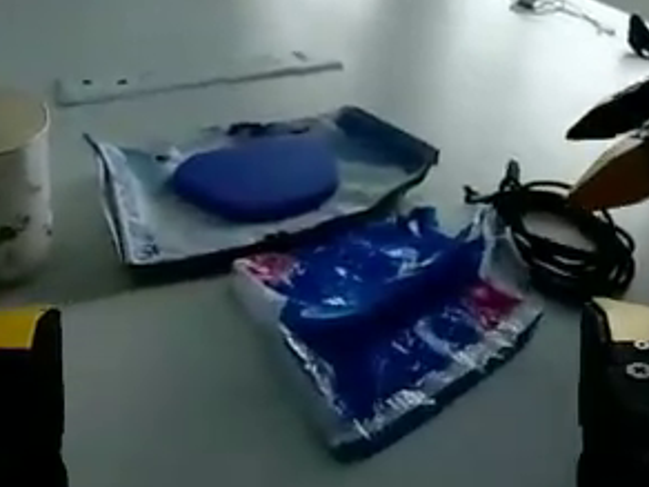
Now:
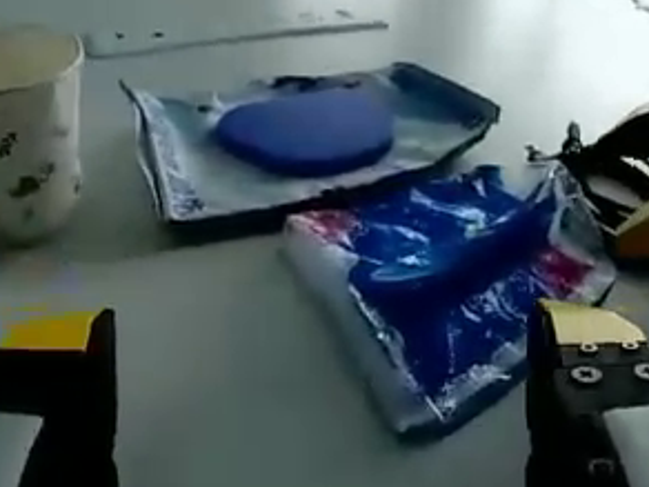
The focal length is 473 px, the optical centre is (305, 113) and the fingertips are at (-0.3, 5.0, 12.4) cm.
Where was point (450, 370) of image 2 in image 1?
[377, 397]
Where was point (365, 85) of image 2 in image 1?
[313, 131]
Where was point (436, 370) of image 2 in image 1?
[364, 397]
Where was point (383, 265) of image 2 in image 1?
[310, 306]
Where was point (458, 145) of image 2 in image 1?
[397, 188]
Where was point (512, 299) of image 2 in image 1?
[438, 332]
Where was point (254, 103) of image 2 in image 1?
[209, 151]
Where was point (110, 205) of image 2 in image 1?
[78, 248]
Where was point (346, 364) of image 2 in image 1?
[285, 393]
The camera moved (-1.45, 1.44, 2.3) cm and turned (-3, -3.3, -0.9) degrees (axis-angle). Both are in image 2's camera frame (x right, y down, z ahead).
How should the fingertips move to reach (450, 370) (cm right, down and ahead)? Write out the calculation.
In image 1: (377, 397)
Lens distortion: too large to triangulate
Depth by eye ≈ 14.1 cm
Right of the camera ≈ 5.0 cm
Down from the camera ≈ 8.9 cm
Offset = (right, down, depth) - fingertips = (5.0, 8.9, 14.1) - (-0.3, 5.0, 12.4) = (5.3, 3.9, 1.7) cm
Between the fingers? no
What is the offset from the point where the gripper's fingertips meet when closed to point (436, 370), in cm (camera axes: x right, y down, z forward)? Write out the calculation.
In image 1: (364, 397)
Lens distortion: too large to triangulate
Depth by eye ≈ 14.0 cm
Right of the camera ≈ 4.5 cm
Down from the camera ≈ 8.8 cm
Offset = (right, down, depth) - fingertips = (4.5, 8.8, 14.0) - (-0.3, 5.0, 12.4) = (4.8, 3.8, 1.6) cm
Between the fingers? no
